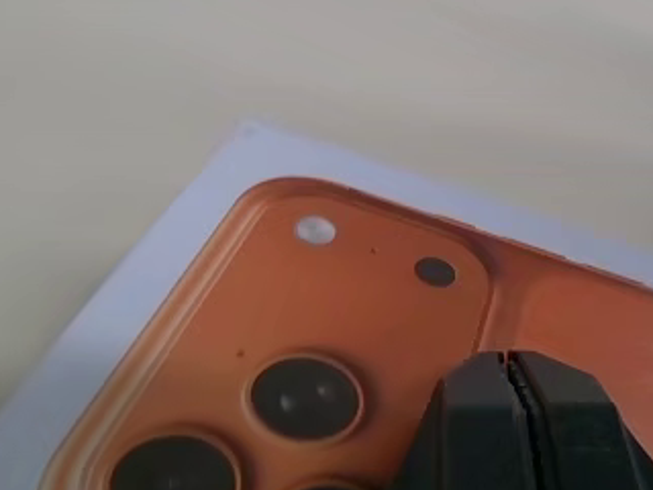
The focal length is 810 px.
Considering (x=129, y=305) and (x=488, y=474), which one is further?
(x=129, y=305)

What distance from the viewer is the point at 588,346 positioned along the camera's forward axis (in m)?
0.120

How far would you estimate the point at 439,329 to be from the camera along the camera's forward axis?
12.0 cm

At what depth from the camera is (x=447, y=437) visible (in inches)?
2.83

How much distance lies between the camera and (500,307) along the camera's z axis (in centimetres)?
12.5

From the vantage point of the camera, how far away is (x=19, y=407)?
10.0cm

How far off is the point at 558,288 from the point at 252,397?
54 mm

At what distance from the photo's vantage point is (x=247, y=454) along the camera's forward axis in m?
0.100

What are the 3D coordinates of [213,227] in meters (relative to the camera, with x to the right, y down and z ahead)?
(-0.017, -0.002, 0.128)

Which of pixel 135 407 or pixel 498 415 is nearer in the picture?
pixel 498 415

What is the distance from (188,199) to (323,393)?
0.042 metres

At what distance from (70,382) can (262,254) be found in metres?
0.035

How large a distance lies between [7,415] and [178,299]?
0.091 ft

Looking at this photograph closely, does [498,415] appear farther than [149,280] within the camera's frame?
No

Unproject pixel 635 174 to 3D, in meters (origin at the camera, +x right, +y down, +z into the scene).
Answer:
(0.081, -0.019, 0.205)

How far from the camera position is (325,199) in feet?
0.448

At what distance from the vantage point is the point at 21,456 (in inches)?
3.72

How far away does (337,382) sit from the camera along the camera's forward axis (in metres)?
0.110

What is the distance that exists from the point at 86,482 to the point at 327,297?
45mm

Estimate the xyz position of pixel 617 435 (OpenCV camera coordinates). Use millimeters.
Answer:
(26, 17, 69)
